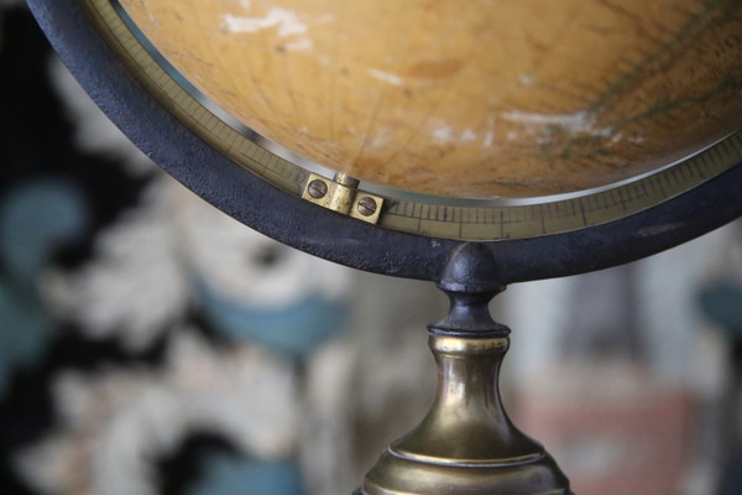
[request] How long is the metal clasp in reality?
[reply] approximately 21 millimeters
